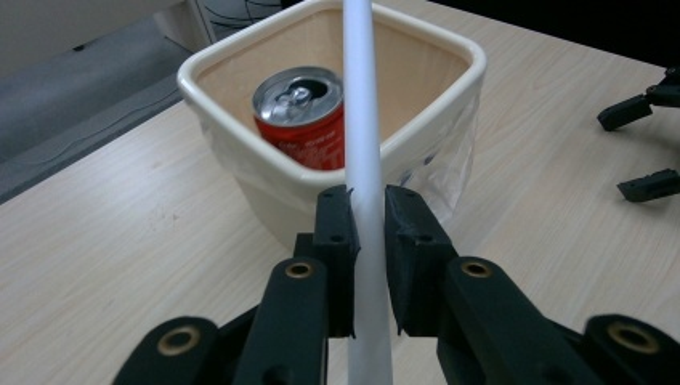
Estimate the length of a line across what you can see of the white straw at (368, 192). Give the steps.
Physical size ~ 1.0 cm
Endpoints: (350, 192), (383, 192)
Apparent size = 383 - 350 = 33 px
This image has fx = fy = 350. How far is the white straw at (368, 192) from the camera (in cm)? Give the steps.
Distance = focal length * physical size / apparent size = 350 * 1.0 / 33 = 10.6 cm
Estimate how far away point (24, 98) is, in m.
1.62
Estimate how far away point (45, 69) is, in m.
1.77
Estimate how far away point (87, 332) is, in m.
0.28
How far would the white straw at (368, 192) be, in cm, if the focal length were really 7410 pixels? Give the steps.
Distance = focal length * physical size / apparent size = 7410 * 1.0 / 33 = 224.5 cm
